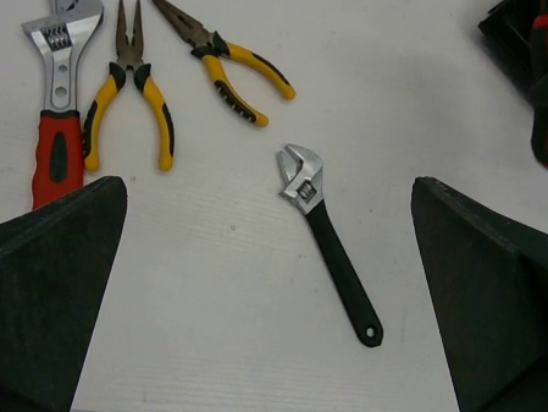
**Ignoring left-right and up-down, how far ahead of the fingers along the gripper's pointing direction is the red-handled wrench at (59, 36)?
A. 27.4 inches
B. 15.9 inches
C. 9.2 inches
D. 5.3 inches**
C

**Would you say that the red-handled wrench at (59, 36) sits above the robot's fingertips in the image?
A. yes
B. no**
A

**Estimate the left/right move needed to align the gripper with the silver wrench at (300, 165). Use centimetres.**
right by 1.9 centimetres

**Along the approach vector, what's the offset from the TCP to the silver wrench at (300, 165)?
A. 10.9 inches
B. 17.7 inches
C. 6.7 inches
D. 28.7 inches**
C

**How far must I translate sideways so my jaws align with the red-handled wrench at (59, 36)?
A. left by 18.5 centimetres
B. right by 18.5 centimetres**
A

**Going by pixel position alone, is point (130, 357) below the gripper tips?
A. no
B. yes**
B

